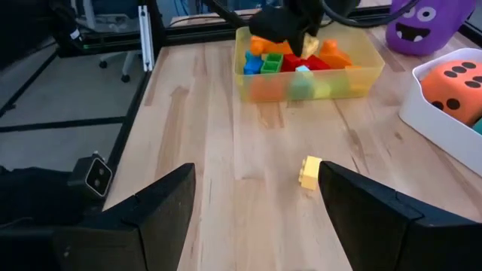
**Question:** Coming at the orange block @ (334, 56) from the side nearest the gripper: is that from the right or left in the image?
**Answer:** left

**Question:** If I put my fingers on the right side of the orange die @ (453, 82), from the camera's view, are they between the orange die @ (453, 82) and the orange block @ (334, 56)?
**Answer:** no

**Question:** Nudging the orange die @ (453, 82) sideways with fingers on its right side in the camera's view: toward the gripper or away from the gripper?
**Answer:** toward the gripper

